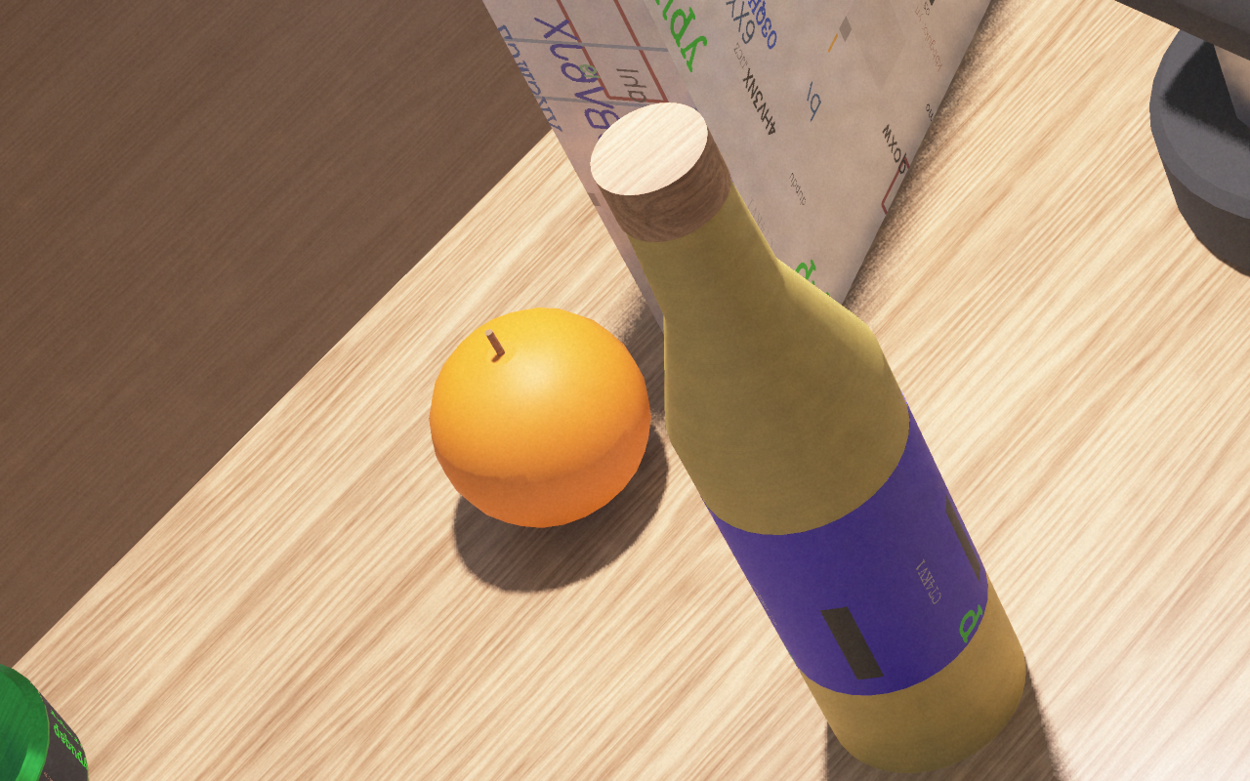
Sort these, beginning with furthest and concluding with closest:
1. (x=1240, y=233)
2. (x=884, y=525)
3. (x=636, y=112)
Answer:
1. (x=1240, y=233)
2. (x=884, y=525)
3. (x=636, y=112)

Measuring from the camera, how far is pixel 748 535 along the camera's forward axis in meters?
0.837

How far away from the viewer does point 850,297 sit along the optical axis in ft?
3.411

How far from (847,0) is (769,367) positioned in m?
0.251

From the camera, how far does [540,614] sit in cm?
100.1

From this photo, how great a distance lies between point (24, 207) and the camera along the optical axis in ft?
9.241

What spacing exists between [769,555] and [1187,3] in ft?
0.698

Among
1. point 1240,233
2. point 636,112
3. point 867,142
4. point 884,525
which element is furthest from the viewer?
point 867,142

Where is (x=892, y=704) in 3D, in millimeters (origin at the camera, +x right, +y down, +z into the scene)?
(74, 87, 885)

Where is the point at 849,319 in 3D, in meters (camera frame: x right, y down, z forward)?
(0.058, -0.018, 0.822)

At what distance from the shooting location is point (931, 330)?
101.7 cm

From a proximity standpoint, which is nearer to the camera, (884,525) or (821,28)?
(884,525)

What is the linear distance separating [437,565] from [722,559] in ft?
0.328

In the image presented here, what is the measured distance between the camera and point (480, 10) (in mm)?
2761

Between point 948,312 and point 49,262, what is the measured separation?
1.838 m

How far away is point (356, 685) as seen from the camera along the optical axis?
1009mm

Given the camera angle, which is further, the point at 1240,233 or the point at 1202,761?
the point at 1240,233

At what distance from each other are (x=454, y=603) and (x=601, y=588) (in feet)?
0.165

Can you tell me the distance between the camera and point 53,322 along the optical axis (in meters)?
2.701

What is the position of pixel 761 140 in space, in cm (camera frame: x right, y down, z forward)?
(4.2, -7.7, 98.1)

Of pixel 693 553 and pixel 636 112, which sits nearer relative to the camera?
pixel 636 112

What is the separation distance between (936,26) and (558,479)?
21.5 centimetres

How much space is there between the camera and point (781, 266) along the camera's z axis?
805 mm
